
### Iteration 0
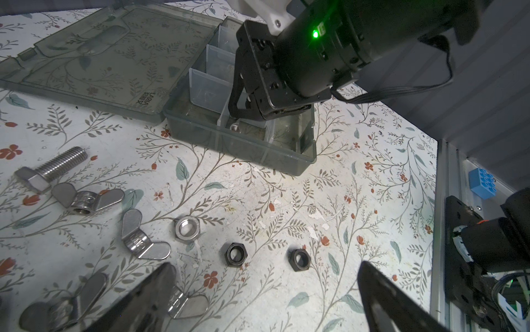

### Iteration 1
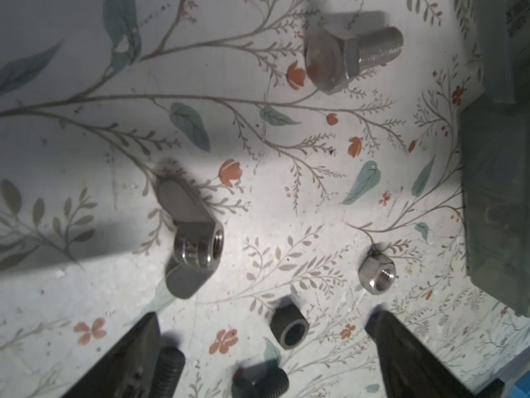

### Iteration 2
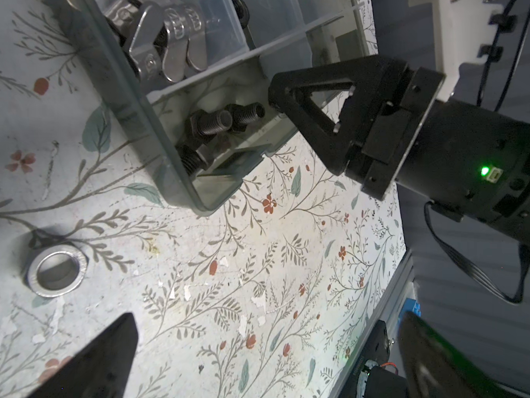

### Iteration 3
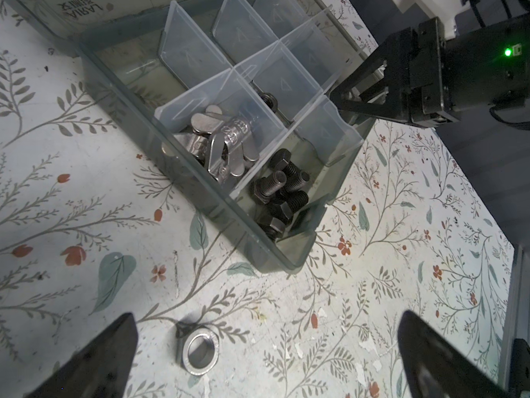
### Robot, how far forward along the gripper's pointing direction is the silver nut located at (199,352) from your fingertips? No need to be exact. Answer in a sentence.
Depth-wise, along the approach, the silver nut located at (199,352) lies in front of the fingers by 4 centimetres.

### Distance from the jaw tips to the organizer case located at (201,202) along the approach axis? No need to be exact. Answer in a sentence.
The gripper's remaining advance to be level with the organizer case located at (201,202) is 10 centimetres.

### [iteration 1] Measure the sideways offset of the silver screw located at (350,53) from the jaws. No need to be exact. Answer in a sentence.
The left/right displacement of the silver screw located at (350,53) relative to the tool tip is 4 centimetres to the right.

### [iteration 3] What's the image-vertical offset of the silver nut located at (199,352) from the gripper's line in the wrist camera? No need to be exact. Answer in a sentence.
In the wrist camera image, the vertical offset of the silver nut located at (199,352) from the gripper's pointing line is 8 centimetres down.

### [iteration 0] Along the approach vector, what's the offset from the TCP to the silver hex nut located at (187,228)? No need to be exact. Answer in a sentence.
Along the gripper's pointing direction, the silver hex nut located at (187,228) lies ahead of the fingertips by 9 centimetres.

